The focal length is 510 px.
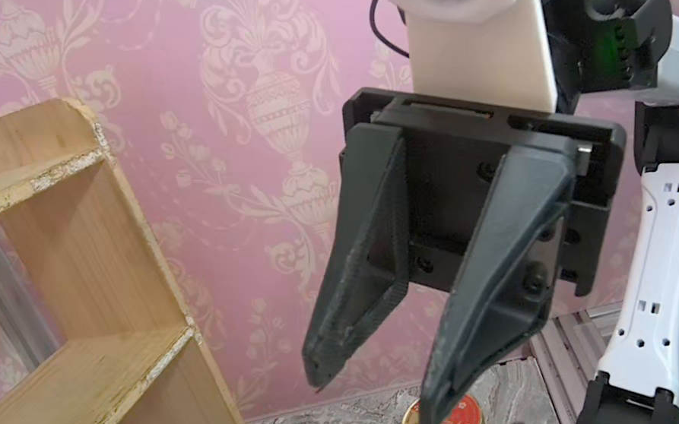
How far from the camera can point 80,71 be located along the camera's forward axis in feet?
2.25

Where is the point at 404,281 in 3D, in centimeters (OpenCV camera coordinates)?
(2.6, 2.5, 19.8)

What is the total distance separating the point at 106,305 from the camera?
0.65 metres

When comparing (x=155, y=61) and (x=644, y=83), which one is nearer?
(x=644, y=83)

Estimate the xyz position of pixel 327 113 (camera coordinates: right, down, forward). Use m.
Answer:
(-0.013, -0.118, 0.666)

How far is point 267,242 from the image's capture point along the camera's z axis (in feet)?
2.42

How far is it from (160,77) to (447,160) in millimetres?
580

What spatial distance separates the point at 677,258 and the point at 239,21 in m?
0.53

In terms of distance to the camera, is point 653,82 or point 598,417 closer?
point 653,82

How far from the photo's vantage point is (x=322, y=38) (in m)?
0.64

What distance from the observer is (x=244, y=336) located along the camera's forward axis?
79.7cm

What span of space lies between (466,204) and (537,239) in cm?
3.9

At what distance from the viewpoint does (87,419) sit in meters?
0.51

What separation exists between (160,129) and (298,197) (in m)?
0.20

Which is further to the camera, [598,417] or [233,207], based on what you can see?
[233,207]

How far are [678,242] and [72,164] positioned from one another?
0.55 metres

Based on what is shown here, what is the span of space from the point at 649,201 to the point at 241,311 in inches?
22.29

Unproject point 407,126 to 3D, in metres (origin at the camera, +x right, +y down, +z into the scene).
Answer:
(0.024, -0.028, 0.179)

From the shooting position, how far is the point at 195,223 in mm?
741

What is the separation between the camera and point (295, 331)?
78.6 centimetres

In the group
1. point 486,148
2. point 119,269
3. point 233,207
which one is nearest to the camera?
point 486,148

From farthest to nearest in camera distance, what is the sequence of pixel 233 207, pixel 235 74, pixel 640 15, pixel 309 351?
pixel 233 207, pixel 235 74, pixel 640 15, pixel 309 351

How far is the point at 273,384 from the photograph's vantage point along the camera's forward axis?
2.701 ft
